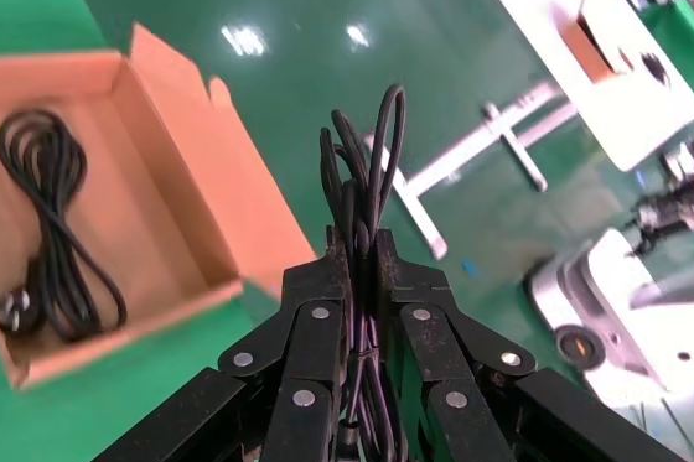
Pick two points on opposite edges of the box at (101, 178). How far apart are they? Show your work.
Physical size ≈ 24.6 cm
Edge pixels: (48, 55), (165, 326)
Size in pixels = √((165 − 48)² + (326 − 55)²) = 295 px
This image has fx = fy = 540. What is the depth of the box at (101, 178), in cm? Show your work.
Distance from the camera = focal length × physical size / size in pixels = 540 × 24.6 / 295 = 45.0 cm
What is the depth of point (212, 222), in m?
0.47
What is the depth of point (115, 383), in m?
0.40
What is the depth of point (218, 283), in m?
0.48
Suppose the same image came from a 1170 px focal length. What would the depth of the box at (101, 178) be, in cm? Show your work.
Distance from the camera = focal length × physical size / size in pixels = 1170 × 24.6 / 295 = 97.6 cm
